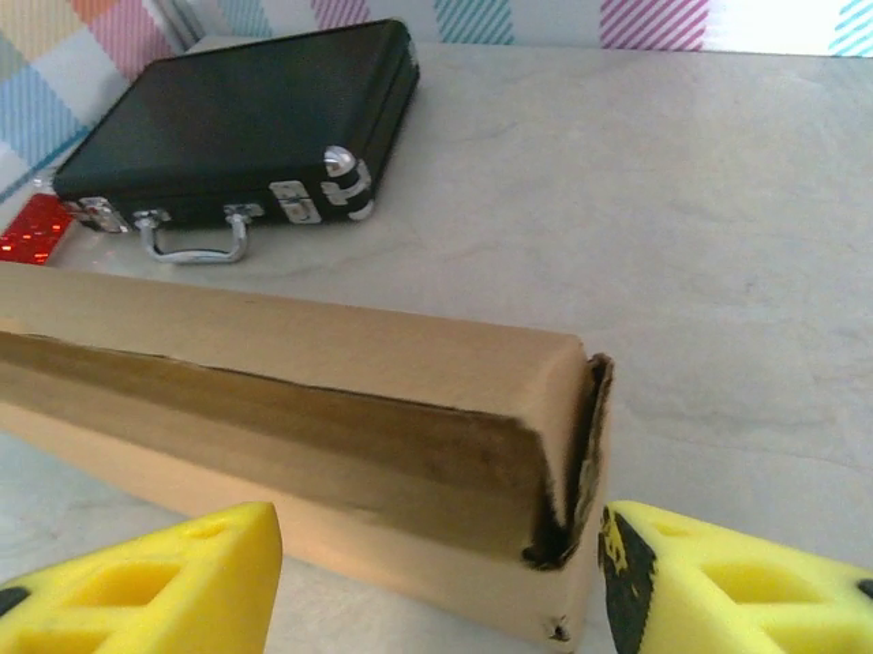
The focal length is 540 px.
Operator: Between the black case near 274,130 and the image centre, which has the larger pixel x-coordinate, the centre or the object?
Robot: the centre
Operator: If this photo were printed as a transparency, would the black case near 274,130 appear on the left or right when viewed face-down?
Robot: right
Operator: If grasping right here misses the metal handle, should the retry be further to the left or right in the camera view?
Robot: left
